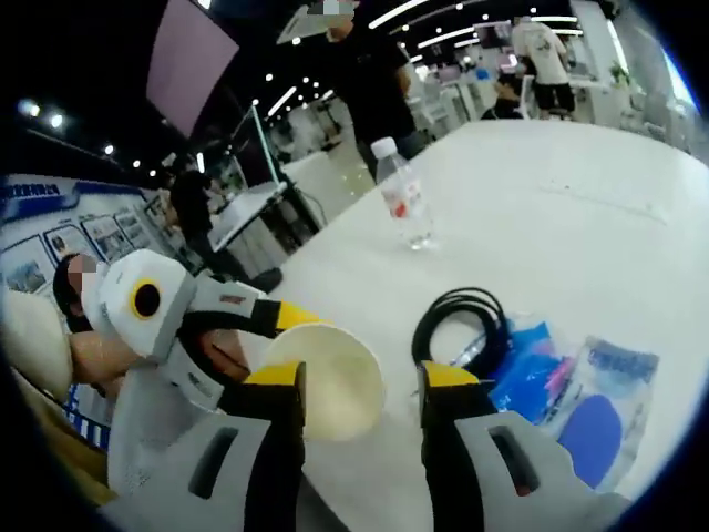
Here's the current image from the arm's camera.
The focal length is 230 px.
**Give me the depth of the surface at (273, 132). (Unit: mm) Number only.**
4376

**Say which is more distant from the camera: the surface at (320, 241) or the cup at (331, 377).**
surface at (320, 241)

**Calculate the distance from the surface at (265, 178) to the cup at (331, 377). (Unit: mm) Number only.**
631

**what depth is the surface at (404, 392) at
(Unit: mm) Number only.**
211

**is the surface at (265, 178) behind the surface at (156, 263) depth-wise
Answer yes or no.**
Yes

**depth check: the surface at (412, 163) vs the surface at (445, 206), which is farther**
surface at (412, 163)

